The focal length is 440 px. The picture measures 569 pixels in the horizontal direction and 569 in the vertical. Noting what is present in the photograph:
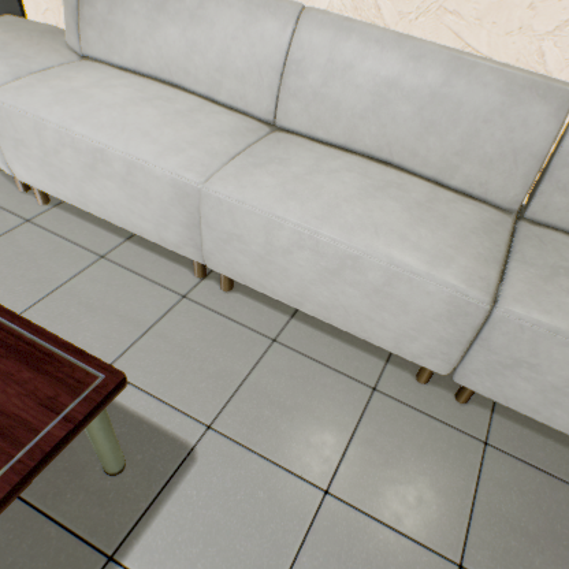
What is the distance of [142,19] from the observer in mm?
2249

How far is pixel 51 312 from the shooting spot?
2022 mm

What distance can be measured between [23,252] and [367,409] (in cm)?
183

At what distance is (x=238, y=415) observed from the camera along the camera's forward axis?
5.68 feet

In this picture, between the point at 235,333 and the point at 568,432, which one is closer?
the point at 568,432

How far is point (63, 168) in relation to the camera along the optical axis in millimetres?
2157

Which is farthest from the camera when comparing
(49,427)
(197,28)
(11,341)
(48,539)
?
(197,28)

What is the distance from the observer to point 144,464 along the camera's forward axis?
1.57m

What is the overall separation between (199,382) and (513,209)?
4.97ft

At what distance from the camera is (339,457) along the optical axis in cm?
163

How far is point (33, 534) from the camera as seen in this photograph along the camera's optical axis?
4.57ft

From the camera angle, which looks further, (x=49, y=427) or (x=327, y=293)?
(x=327, y=293)

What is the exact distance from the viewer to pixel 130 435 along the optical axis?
5.38 ft

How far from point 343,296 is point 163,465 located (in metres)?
0.91

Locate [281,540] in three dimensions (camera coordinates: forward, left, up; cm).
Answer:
(142, 1, -84)

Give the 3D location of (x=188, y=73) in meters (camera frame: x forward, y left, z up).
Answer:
(2.25, 0.47, 1.04)

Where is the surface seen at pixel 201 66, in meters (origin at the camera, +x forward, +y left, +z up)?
(2.20, 0.39, 1.05)

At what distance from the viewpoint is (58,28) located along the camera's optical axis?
2779mm

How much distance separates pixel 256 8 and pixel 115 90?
0.77m

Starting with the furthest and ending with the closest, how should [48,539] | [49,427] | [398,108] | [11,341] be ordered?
[398,108]
[48,539]
[11,341]
[49,427]

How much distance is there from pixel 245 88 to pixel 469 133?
41.9 inches

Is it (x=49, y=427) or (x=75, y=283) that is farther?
(x=75, y=283)

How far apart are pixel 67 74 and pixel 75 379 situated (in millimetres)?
1796
